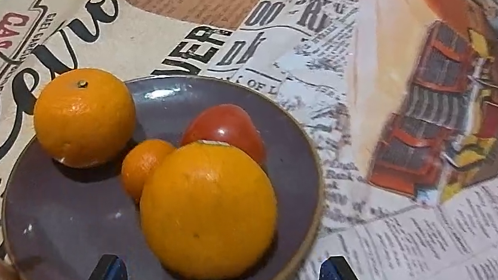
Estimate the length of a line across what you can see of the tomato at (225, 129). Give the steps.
Actual span ≈ 4.0 cm
Endpoints: (193, 121), (261, 138)
Apparent span = √((261 − 193)² + (138 − 121)²) = 70 px
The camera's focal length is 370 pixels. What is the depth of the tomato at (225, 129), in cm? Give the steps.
Distance from the camera = focal length × actual span / apparent span = 370 × 4.0 / 70 = 21.1 cm
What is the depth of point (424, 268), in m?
0.18
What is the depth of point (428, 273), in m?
0.18
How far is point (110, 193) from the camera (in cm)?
22.6
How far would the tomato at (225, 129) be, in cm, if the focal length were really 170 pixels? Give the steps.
Distance from the camera = focal length × actual span / apparent span = 170 × 4.0 / 70 = 9.7 cm
